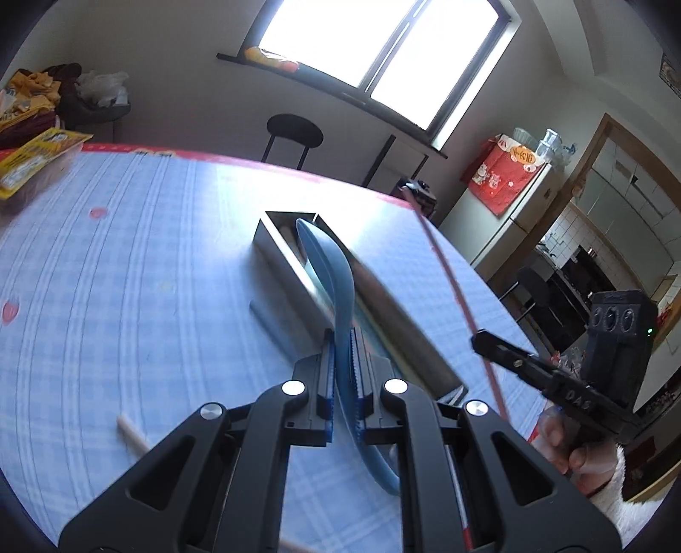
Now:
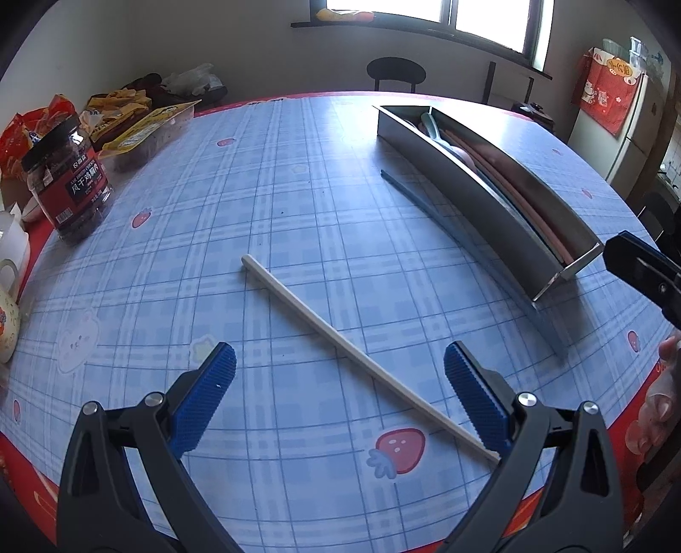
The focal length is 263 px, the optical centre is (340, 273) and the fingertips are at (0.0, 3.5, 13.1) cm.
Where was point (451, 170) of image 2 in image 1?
[315, 315]
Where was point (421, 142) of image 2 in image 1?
[293, 276]
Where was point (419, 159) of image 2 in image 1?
[289, 289]
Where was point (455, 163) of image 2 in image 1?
[319, 307]
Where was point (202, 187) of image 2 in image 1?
[67, 286]
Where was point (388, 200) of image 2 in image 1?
[255, 349]
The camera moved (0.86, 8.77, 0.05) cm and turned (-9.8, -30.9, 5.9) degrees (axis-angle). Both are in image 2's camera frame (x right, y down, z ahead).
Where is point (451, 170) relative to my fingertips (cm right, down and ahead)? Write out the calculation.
In image 1: (315, 315)
Lens distortion: too large to triangulate
Depth ≈ 19.8 cm
Right of the camera ≈ 9.5 cm
Down from the camera ≈ -8.8 cm
Offset = (right, down, depth) - fingertips = (9.5, -8.8, 19.8) - (0.0, 3.5, 13.1) = (9.5, -12.3, 6.7) cm
Is that point where the fingertips would close? no
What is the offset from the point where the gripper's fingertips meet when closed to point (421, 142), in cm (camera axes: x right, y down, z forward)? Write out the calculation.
In image 1: (293, 276)
Lens distortion: too large to triangulate
Depth ≈ 22.2 cm
Right of the camera ≈ 7.8 cm
Down from the camera ≈ -12.6 cm
Offset = (right, down, depth) - fingertips = (7.8, -12.6, 22.2) - (0.0, 3.5, 13.1) = (7.8, -16.1, 9.1) cm
Is that point where the fingertips would close? no
